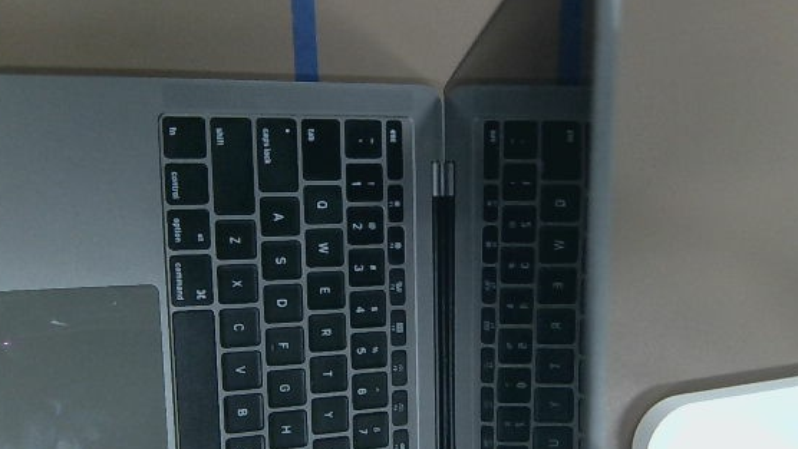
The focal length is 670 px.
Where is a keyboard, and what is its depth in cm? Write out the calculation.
Location: (289, 218)
Edge pixels: (174, 362), (413, 358)
Apparent size = sqrt((413 - 174)^2 + (362 - 358)^2) = 239 px
Actual size: about 10.6 cm
Depth = focal length * actual size / apparent size = 670 * 10.6 / 239 = 29.7 cm
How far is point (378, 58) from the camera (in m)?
0.303
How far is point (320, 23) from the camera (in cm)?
29.5
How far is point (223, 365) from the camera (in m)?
0.293
